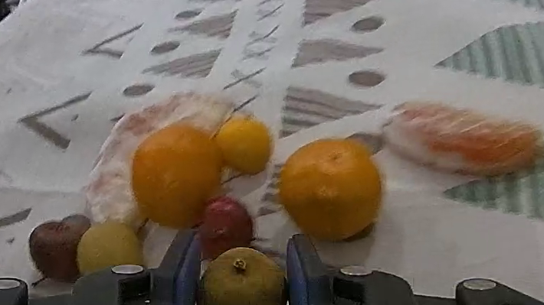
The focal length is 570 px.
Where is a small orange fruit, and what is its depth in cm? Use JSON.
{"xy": [330, 185], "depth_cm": 19.8}
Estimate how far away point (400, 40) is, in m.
0.299
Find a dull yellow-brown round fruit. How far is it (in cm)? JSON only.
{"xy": [240, 296], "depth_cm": 11.0}
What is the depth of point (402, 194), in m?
0.219
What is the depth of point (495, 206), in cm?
20.1
